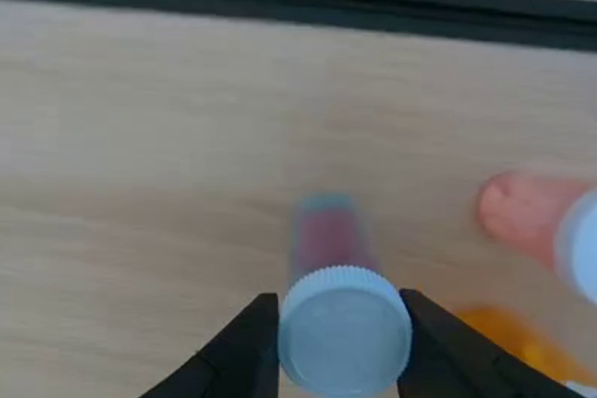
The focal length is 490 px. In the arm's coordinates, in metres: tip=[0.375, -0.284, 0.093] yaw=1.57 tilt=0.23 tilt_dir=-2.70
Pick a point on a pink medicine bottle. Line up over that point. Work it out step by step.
Pink medicine bottle: at (342, 332)
Spot straight below the gripper: (320, 313)
Gap right in the picture ≈ 0.004 m
Gap up in the picture ≈ 0.004 m
Picture right, in the arm's axes = (cos(yaw), sin(yaw)) = (cos(1.57), sin(1.57)) = (0.001, 1.000)
Picture up, in the arm's axes = (-sin(yaw), cos(yaw)) = (-1.000, 0.001)
Move = gap right × picture right + gap up × picture up = 0.004 × (0.001, 1.000) + 0.004 × (-1.000, 0.001) = (-0.004, 0.004) m
Target = tip + move = (0.375, -0.284) + (-0.004, 0.004) = (0.371, -0.280) m
Length of the move = √((-0.004)² + 0.004²) = 0.006 m
Lined up to begin with (within 0.02 m)? 0.006 < 0.02, so yes
